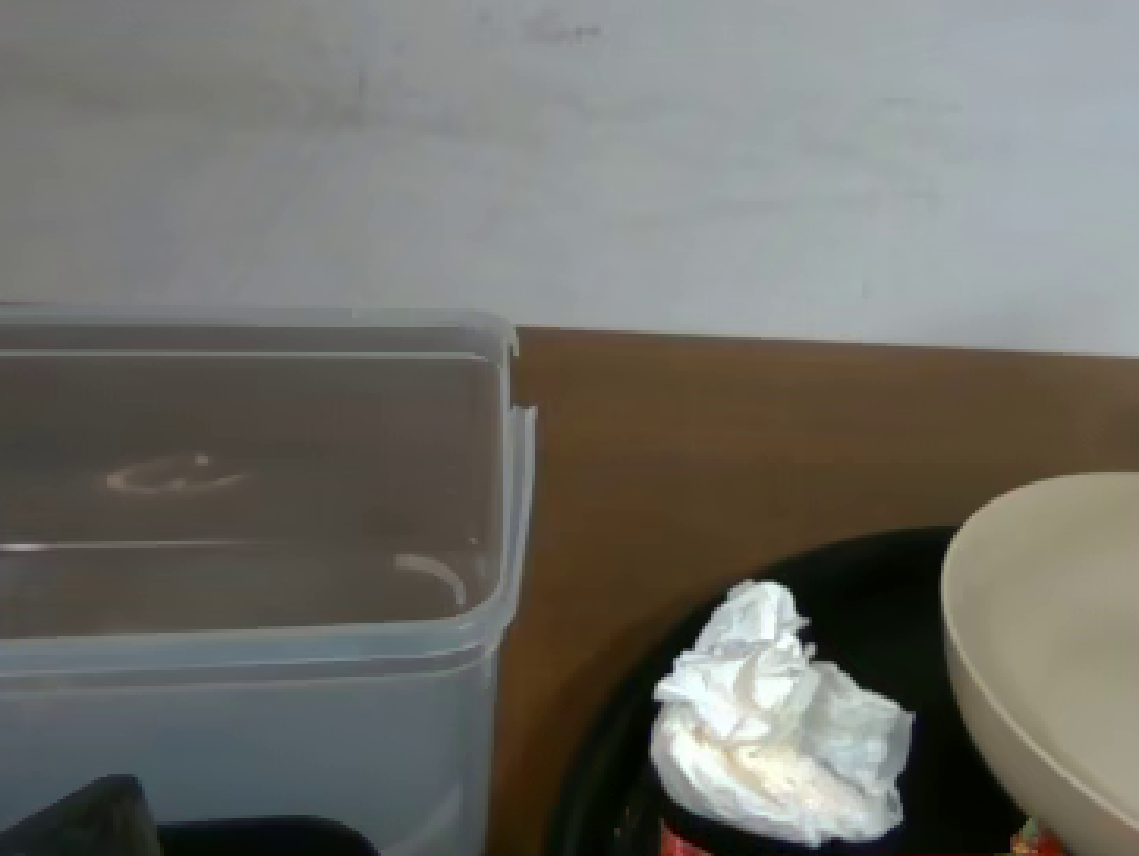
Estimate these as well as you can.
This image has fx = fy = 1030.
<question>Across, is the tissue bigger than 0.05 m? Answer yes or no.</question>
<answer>yes</answer>
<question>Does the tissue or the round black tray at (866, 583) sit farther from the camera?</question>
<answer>the round black tray</answer>
